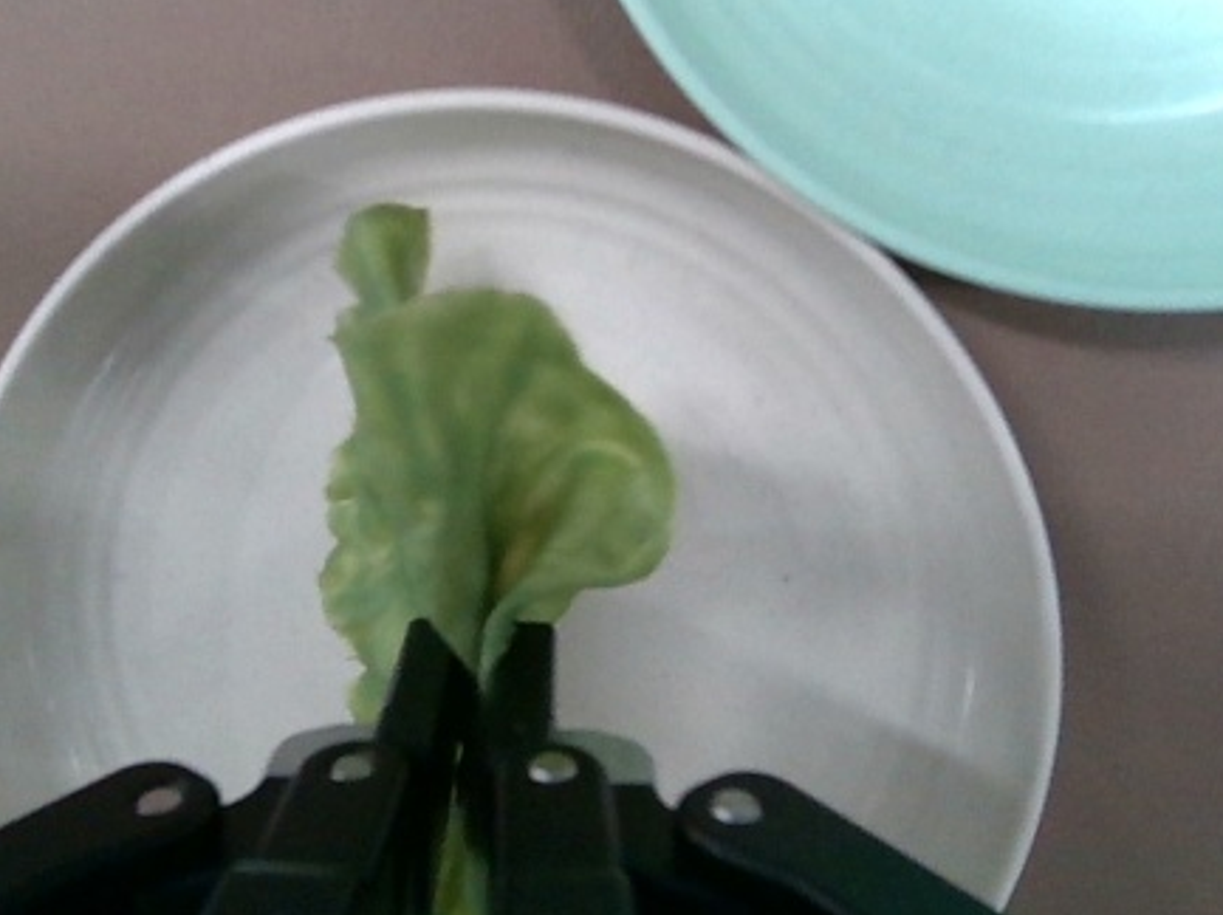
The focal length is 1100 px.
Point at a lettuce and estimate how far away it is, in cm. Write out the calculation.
Pixel: (498, 484)
Edge pixels: (335, 460), (673, 478)
Apparent size = √((673 − 335)² + (478 − 460)²) = 338 px
Real size ≈ 4.9 cm
Distance = focal length × real size / apparent size = 1100 × 4.9 / 338 = 15.9 cm
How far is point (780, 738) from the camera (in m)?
0.21
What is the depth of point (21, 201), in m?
0.22
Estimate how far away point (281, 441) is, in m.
0.21
